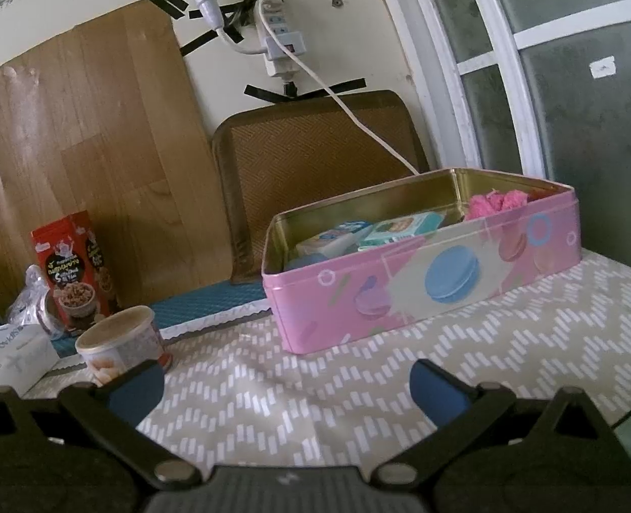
- What depth would a depth sensor at the camera report for the spot at (57, 215)? (in cm) Round it.
- About 54 cm
- Please tell me the depth of the spot at (551, 23) as seen from the camera. (in cm) Round it.
- About 30 cm
- how far between the spot at (57, 215) and the spot at (176, 38)
(in cm) Round it.
- About 36 cm
- The spot at (176, 38) — depth? (in cm) Round it.
- About 52 cm
- Say which is more distant from the camera: the spot at (84, 106) or the spot at (228, 439).
- The spot at (84, 106)
- Please report the distance between the lens and the spot at (81, 281). (in cm) Round it.
- About 47 cm
